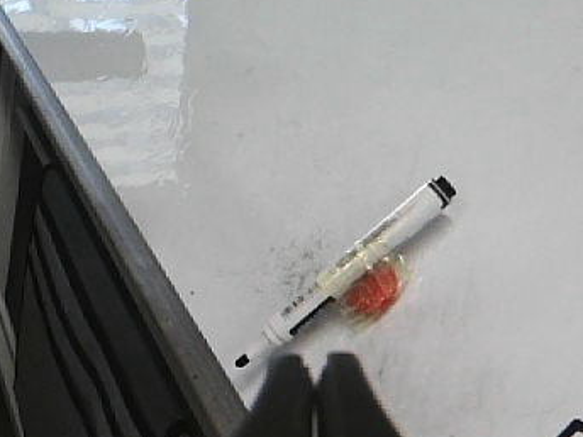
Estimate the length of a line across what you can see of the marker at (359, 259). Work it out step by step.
Real size: about 12.4 cm
Edges: (266, 340), (449, 183)
Apparent size = sqrt((449 - 266)^2 + (340 - 183)^2) = 241 px
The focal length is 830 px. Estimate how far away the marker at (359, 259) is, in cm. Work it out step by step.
Depth = focal length * real size / apparent size = 830 * 12.4 / 241 = 42.7 cm
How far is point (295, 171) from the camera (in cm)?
50.0
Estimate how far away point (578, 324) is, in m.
0.351
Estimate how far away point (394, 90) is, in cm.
50.0
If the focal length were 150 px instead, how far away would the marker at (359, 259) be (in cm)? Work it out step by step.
Depth = focal length * real size / apparent size = 150 * 12.4 / 241 = 7.7 cm
